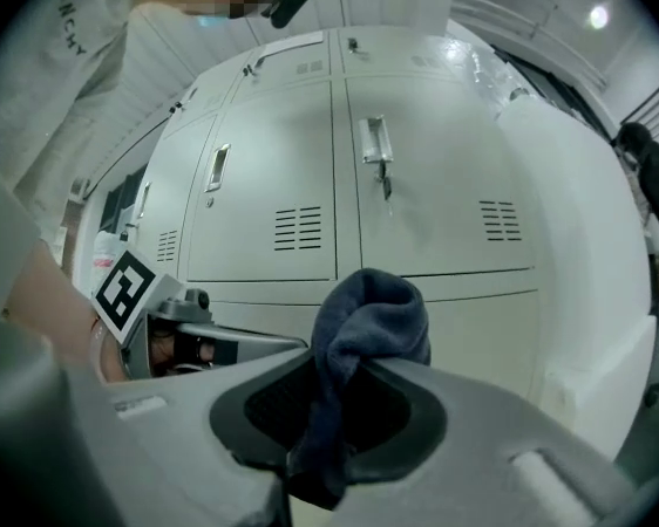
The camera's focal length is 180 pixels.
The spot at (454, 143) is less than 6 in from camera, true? no
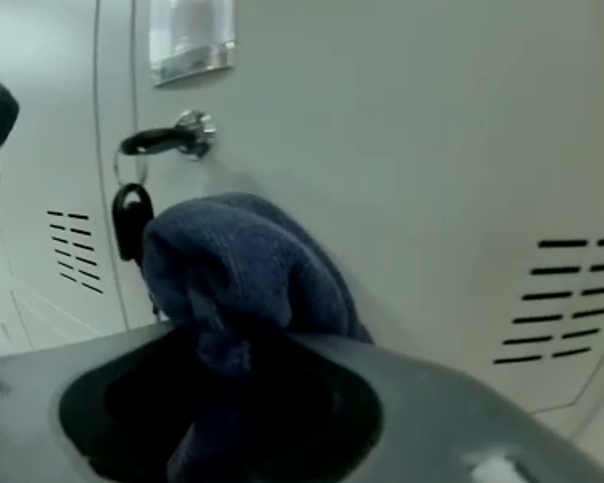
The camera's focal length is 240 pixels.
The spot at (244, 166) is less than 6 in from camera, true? yes
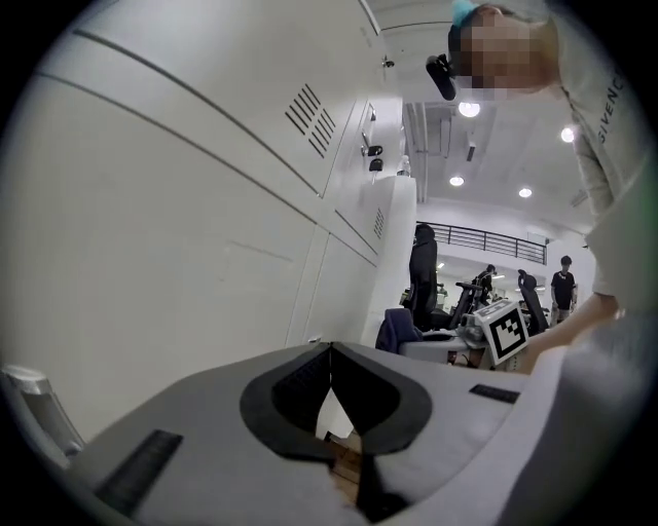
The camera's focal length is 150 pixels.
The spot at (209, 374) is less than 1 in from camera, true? no
